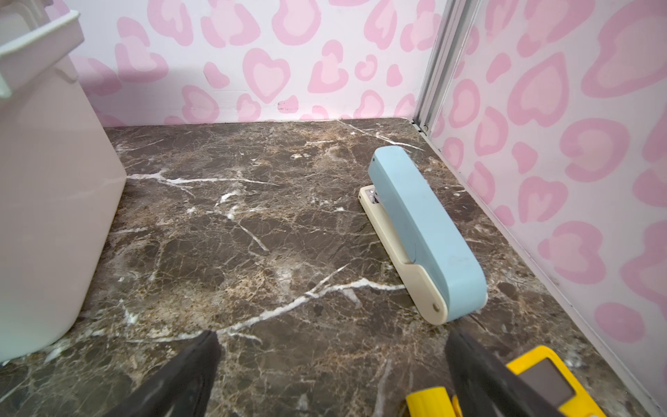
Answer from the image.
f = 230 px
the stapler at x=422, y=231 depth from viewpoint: 177 mm
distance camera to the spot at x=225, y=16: 323 mm
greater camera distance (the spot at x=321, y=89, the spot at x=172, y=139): the spot at x=321, y=89
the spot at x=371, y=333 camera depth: 179 mm
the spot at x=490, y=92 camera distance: 341 mm
